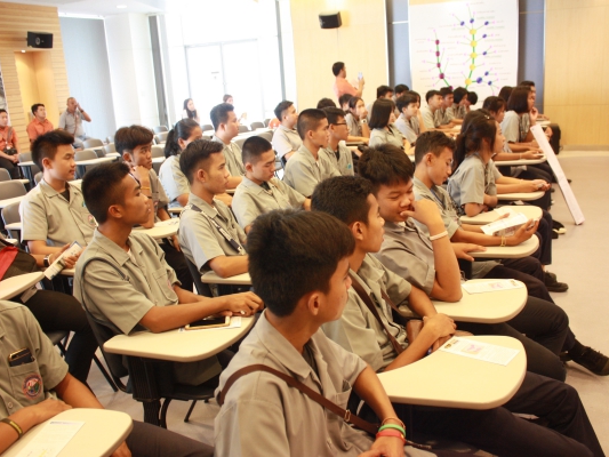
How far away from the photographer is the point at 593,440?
188 cm

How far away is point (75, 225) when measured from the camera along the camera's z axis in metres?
3.29

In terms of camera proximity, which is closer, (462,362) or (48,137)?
(462,362)

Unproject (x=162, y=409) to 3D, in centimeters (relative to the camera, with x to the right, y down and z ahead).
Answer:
(-51, 66, 200)

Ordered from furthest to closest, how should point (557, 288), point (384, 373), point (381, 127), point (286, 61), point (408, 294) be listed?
point (286, 61) → point (381, 127) → point (557, 288) → point (408, 294) → point (384, 373)

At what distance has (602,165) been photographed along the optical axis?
27.7ft

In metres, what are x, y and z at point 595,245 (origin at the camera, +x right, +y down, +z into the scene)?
(2.54, 0.14, 4.81)

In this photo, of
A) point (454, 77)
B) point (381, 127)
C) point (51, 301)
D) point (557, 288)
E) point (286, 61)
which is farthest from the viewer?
point (286, 61)

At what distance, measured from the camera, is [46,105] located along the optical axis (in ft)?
37.7

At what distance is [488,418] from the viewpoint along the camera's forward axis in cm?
165

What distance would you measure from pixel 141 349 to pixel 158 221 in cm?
241

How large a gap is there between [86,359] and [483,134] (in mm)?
2740

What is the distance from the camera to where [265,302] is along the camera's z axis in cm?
130

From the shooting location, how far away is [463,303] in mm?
2097

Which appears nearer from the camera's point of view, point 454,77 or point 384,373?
point 384,373

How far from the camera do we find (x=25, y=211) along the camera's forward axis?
3185 millimetres

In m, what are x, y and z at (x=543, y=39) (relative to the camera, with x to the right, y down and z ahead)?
(4.28, -3.39, 9.92)

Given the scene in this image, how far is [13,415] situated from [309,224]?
0.90 meters

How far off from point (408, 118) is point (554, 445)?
626 centimetres

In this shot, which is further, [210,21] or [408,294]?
[210,21]

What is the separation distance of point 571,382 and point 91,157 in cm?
624

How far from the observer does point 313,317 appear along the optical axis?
1.33 m

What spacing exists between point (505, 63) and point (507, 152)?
514 cm
